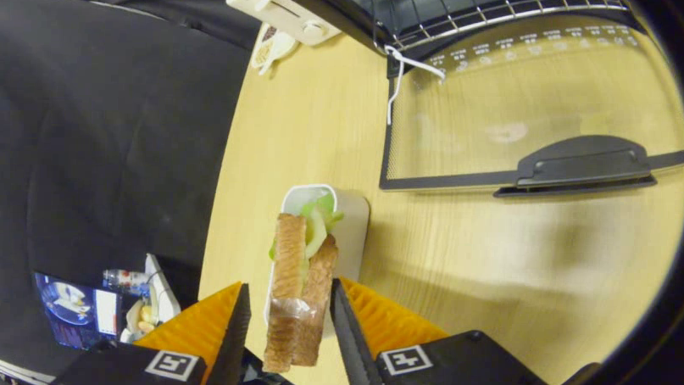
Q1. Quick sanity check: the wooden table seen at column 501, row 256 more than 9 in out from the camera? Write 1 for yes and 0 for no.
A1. 0

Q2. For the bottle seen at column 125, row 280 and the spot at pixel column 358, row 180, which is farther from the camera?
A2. The bottle seen at column 125, row 280 is farther.

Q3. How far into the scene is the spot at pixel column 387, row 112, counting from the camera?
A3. That's 22.0 cm.

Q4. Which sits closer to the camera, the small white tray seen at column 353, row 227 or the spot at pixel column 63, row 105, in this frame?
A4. It's the small white tray seen at column 353, row 227.

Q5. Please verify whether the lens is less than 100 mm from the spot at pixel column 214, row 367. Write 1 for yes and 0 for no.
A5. 1

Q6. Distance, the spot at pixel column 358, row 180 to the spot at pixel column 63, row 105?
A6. Straight line: 83.0 cm.

